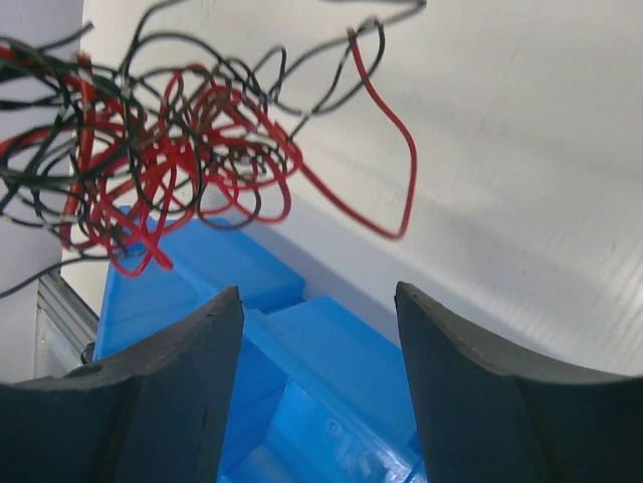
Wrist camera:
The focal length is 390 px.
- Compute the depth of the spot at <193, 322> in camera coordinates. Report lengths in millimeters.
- 107 millimeters
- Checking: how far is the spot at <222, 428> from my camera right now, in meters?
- 0.119 meters
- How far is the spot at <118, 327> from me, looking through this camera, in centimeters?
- 39.4 centimeters
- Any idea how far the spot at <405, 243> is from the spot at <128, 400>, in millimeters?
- 265 millimeters
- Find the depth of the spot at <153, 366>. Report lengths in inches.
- 3.0 inches
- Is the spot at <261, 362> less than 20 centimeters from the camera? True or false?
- false
